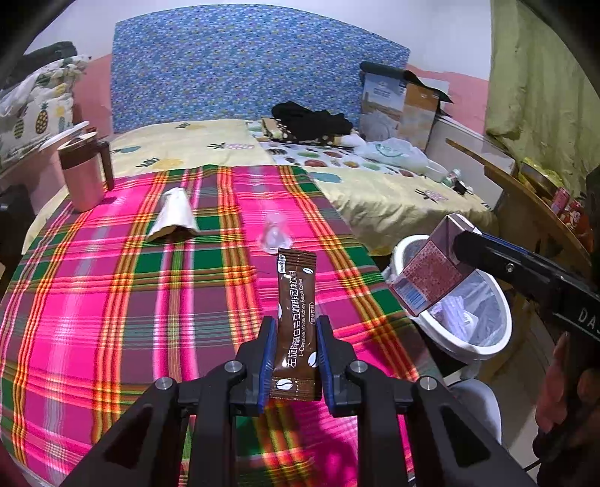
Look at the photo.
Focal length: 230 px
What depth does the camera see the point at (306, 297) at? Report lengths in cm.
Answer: 13.2 centimeters.
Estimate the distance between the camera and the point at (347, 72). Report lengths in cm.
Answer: 108.8 centimeters.
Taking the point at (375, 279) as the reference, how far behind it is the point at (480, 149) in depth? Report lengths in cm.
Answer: 56.6 centimeters.
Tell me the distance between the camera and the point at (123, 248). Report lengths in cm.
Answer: 24.2 centimeters.
